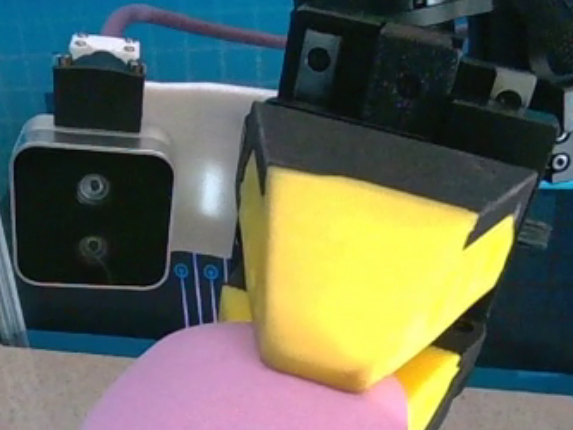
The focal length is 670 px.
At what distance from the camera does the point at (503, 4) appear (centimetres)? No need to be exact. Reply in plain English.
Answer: The estimated depth of the point at (503, 4) from the camera is 23cm.
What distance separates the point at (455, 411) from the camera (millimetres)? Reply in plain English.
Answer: Along the camera's viewing axis, the point at (455, 411) is 645mm out.
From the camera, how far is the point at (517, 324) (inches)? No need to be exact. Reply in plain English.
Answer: The camera is separated from the point at (517, 324) by 28in.
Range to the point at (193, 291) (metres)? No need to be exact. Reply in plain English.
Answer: Measured from the camera, the point at (193, 291) is 0.79m away.
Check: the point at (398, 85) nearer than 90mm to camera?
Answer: no
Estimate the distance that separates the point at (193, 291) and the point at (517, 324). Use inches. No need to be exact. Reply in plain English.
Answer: The segment joining the point at (193, 291) and the point at (517, 324) has a length of 14in.
